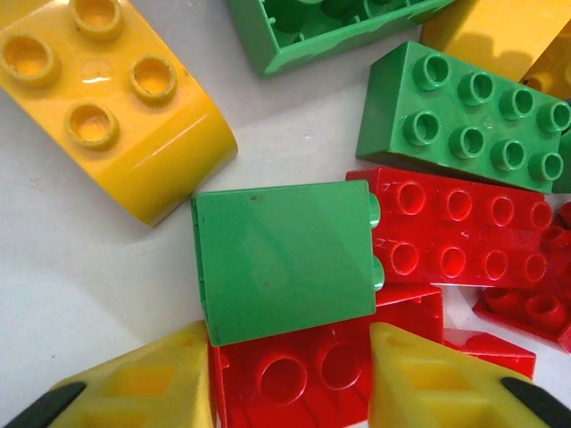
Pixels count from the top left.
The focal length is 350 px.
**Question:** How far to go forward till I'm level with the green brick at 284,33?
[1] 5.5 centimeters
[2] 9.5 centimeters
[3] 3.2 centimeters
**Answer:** 3

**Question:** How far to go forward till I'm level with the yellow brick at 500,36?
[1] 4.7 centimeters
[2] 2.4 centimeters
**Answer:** 1

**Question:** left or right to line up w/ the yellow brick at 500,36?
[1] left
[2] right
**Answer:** 2

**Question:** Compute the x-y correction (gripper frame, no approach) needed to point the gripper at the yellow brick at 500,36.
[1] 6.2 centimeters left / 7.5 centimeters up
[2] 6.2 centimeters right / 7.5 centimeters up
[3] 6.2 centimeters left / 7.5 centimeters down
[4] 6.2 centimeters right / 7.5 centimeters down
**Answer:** 2

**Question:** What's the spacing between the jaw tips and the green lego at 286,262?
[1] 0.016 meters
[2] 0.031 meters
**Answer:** 2

